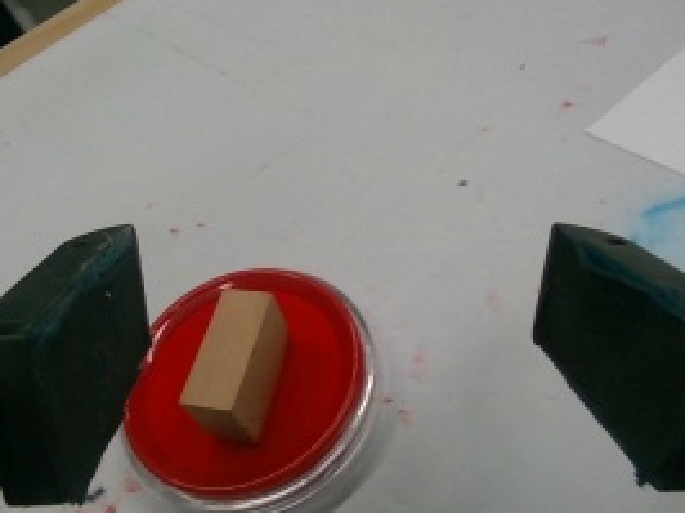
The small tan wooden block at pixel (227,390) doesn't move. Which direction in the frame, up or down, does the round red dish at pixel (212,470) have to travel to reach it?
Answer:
up
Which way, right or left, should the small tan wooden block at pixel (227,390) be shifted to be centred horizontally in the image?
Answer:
right
